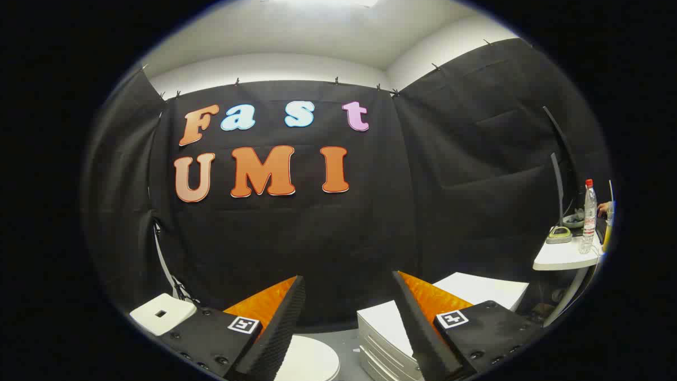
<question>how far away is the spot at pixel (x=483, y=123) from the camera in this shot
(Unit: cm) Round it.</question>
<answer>The camera is 75 centimetres from the spot at pixel (x=483, y=123).</answer>
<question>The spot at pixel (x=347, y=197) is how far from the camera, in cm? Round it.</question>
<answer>Around 111 centimetres.</answer>
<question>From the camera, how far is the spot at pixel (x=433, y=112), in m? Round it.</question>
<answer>Somewhere near 1.08 metres.</answer>
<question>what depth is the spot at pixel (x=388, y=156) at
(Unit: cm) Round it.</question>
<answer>About 125 centimetres from the camera.</answer>
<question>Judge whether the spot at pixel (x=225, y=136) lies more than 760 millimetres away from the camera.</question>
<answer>Yes.</answer>
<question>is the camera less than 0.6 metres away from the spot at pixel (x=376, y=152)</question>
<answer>No.</answer>
